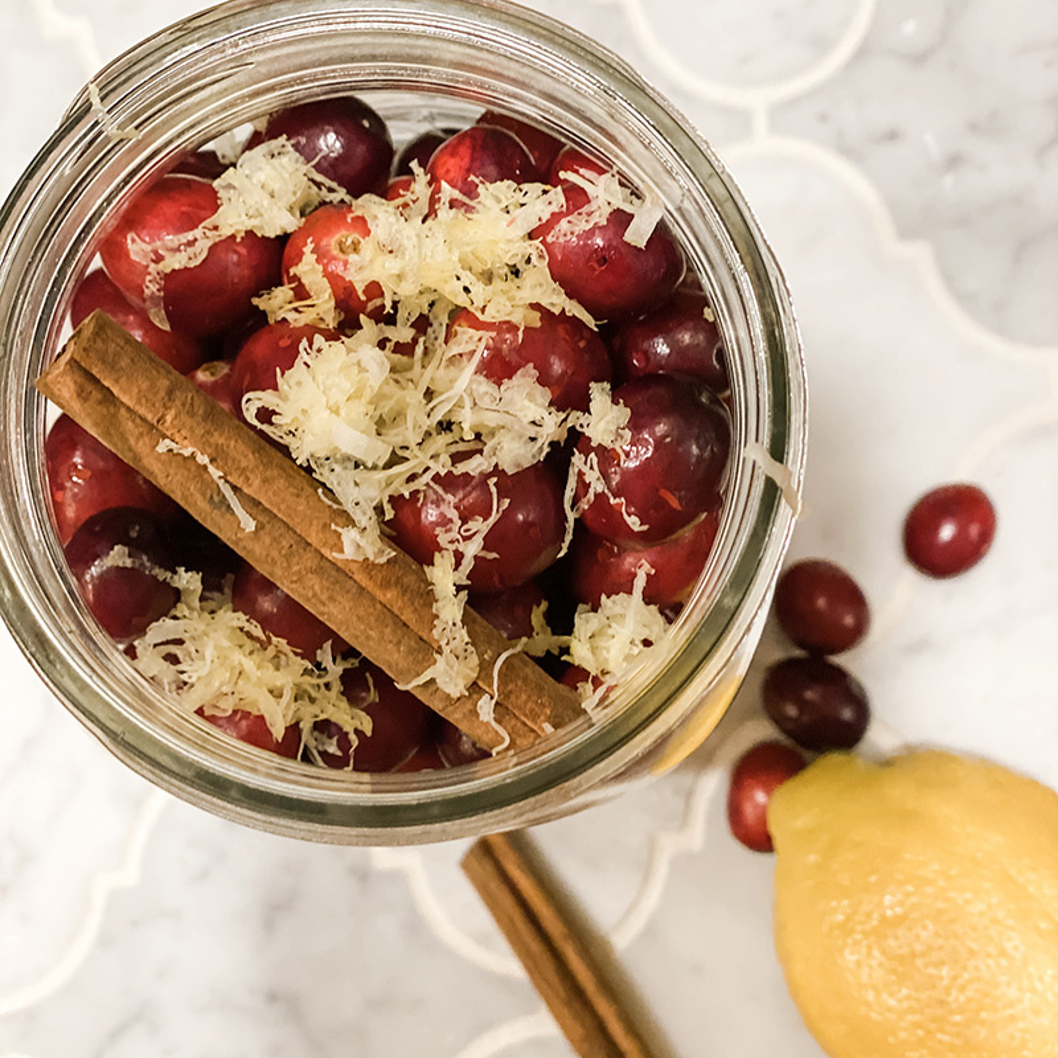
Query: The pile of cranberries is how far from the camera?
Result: I'd estimate 17.0 centimetres.
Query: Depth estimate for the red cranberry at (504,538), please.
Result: Somewhere near 16.8 centimetres.
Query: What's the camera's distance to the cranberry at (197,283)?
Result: Around 17.7 centimetres.
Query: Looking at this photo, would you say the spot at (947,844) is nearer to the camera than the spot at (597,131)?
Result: Nope
